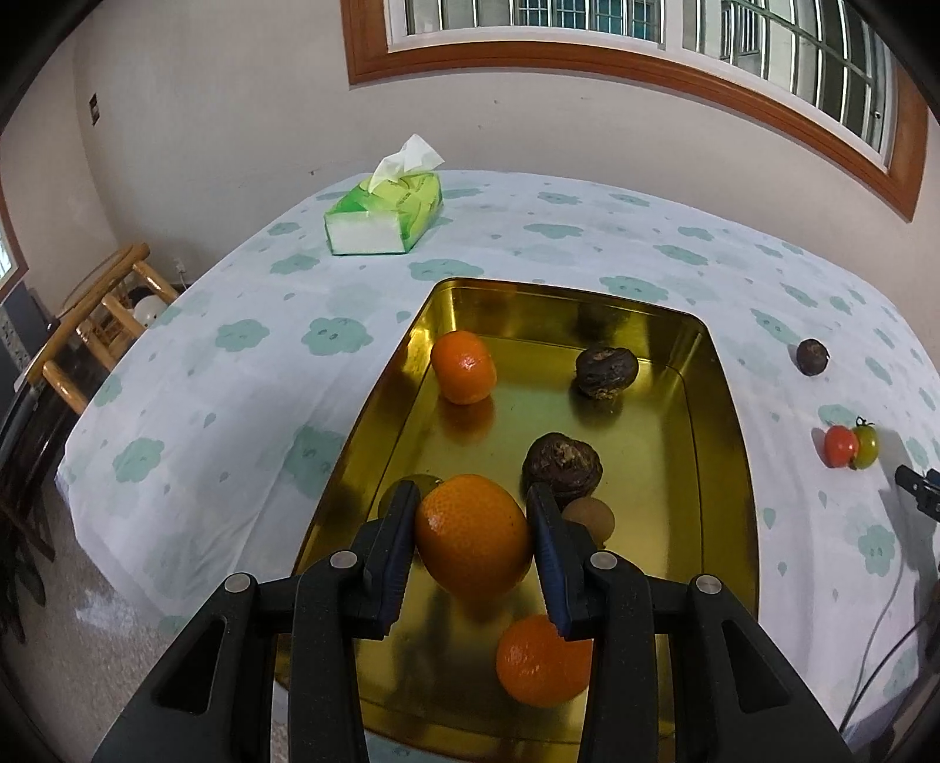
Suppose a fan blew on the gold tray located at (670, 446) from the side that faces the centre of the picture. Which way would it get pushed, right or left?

right

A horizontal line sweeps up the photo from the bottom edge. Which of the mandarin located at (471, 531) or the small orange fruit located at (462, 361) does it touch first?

the mandarin

